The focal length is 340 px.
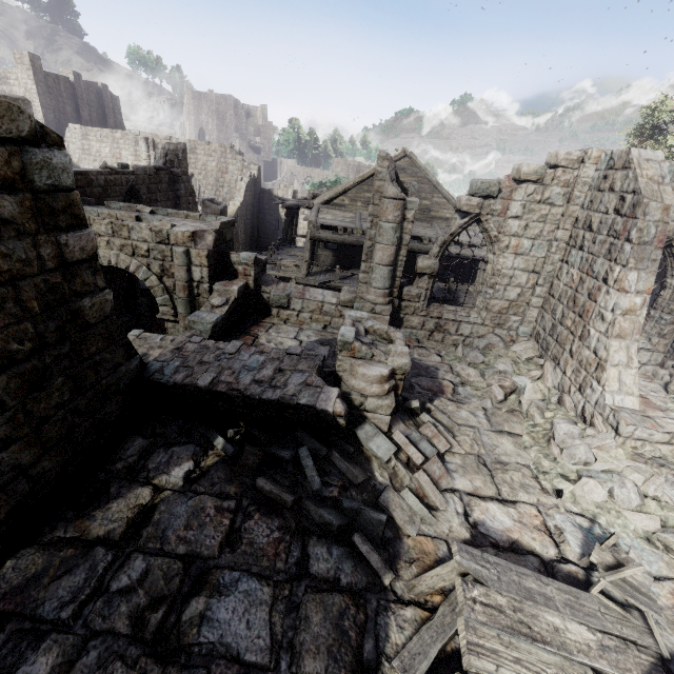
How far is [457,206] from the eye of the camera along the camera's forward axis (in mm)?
9930

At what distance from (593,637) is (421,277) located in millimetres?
8753

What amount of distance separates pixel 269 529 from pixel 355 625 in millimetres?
1617

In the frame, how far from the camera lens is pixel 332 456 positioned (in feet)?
18.0

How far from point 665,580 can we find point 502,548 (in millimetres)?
2313

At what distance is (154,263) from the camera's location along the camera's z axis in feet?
33.7

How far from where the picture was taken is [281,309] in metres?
11.6

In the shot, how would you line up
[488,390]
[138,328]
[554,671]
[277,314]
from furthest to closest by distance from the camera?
1. [138,328]
2. [277,314]
3. [488,390]
4. [554,671]

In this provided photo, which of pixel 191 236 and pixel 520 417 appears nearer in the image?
pixel 520 417

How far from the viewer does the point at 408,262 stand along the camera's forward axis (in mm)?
18609

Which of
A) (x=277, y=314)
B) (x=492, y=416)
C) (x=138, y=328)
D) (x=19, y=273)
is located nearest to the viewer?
(x=19, y=273)

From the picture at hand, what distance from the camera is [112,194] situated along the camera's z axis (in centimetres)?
1346

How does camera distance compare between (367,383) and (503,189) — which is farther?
(503,189)

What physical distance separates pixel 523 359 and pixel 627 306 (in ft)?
9.11

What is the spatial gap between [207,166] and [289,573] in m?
35.2

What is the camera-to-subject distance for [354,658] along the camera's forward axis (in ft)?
11.9

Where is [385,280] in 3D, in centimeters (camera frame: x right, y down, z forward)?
(149, -171, 1023)

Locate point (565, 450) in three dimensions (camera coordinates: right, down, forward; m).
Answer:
(4.47, 2.22, 6.60)

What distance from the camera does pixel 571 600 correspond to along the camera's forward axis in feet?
13.0

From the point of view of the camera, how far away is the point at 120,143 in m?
31.2

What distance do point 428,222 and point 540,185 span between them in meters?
8.89

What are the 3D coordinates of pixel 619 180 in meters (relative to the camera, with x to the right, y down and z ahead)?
(6.52, -3.60, 7.77)
